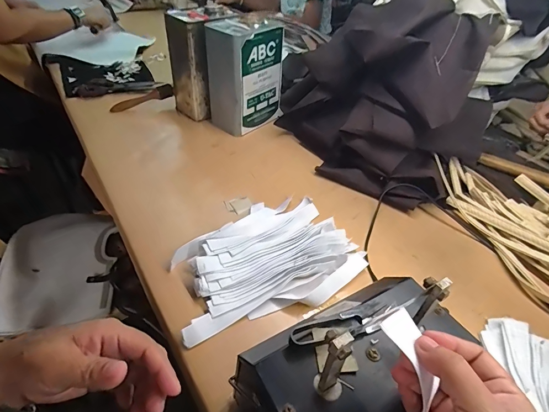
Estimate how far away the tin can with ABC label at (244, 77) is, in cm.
80.4
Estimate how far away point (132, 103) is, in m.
0.871
